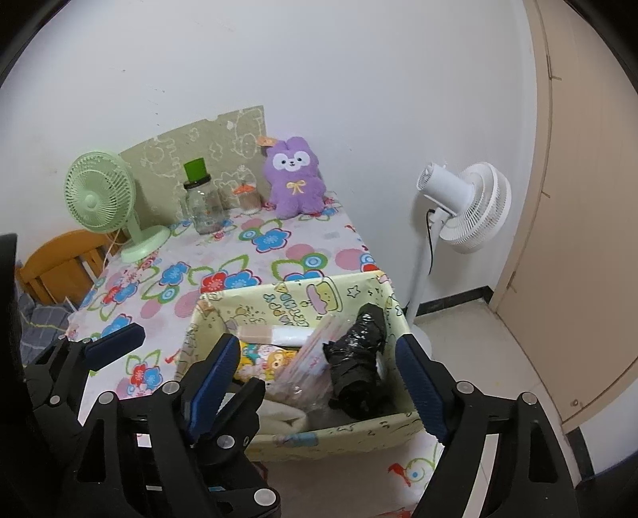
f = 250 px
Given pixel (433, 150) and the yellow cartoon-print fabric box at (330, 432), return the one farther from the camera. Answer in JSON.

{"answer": "pixel (433, 150)"}

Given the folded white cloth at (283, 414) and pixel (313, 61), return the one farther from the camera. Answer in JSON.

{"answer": "pixel (313, 61)"}

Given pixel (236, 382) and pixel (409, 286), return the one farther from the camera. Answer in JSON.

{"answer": "pixel (409, 286)"}

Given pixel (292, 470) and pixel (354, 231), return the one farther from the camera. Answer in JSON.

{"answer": "pixel (354, 231)"}

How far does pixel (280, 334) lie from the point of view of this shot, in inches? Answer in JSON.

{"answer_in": 9.5}

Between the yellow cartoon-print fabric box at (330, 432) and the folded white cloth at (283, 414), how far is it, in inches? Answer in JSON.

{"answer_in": 1.9}

